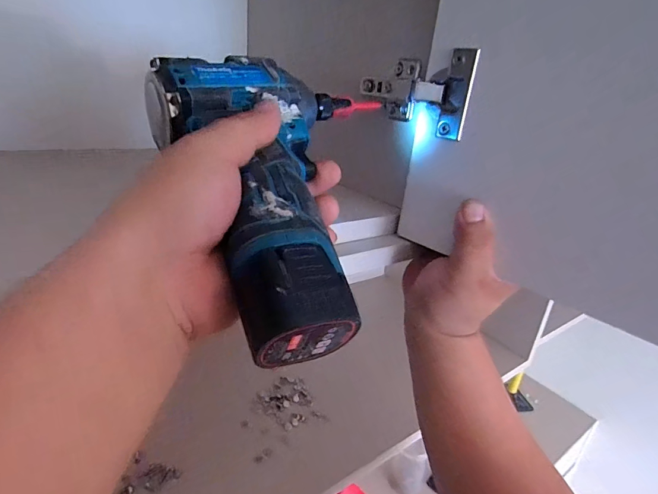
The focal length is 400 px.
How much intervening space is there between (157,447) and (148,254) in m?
0.367

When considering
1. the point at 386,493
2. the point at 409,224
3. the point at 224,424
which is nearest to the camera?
the point at 409,224

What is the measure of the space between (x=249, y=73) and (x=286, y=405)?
1.344 feet

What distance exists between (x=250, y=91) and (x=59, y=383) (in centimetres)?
18.6

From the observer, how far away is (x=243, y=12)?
564 millimetres

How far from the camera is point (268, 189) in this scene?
7.85 inches

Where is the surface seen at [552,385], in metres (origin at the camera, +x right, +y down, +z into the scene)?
(0.810, 0.500, 1.431)

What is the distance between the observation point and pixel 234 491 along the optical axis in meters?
0.410

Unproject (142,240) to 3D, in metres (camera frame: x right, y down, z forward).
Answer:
(-0.075, -0.003, 0.159)

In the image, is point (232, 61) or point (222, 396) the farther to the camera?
point (222, 396)

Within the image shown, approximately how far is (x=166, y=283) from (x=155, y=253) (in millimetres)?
14

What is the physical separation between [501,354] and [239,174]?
656 millimetres

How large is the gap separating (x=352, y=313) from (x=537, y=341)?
23.26 inches

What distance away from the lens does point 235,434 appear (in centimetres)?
46.6

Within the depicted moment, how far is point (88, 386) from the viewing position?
15.0 cm

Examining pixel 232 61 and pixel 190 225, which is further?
pixel 232 61

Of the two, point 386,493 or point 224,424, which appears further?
point 386,493

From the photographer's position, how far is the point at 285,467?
43.3 cm

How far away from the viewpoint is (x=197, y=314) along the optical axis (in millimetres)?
180

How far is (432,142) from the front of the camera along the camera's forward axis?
1.032ft

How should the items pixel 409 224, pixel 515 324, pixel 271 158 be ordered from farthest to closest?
pixel 515 324 → pixel 409 224 → pixel 271 158

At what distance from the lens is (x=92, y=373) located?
0.151 m

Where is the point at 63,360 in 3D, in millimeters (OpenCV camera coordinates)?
(-97, 41, 145)
